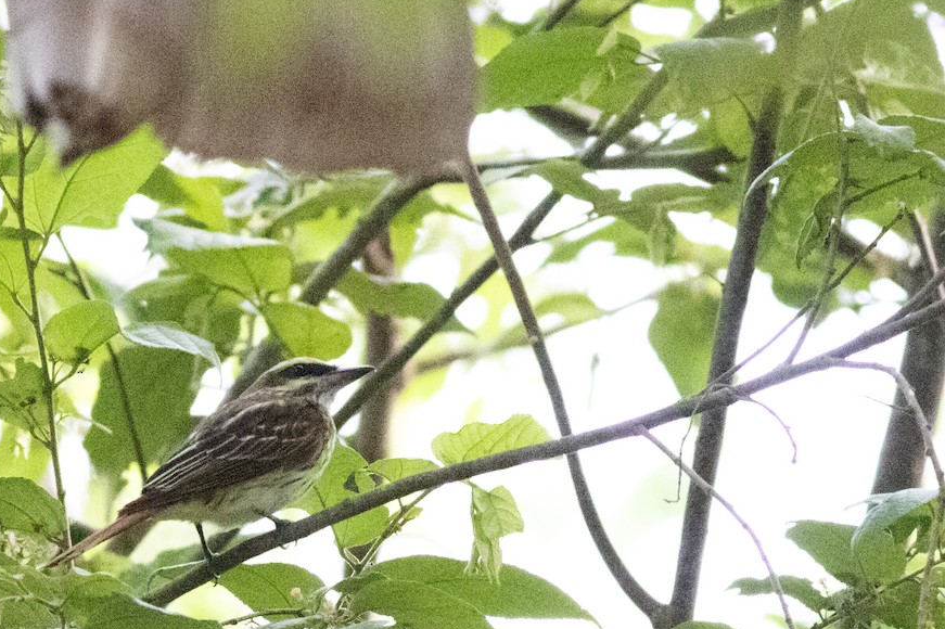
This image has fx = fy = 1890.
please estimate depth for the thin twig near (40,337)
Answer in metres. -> about 0.866 meters
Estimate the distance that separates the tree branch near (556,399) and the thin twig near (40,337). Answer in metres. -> about 0.259 meters
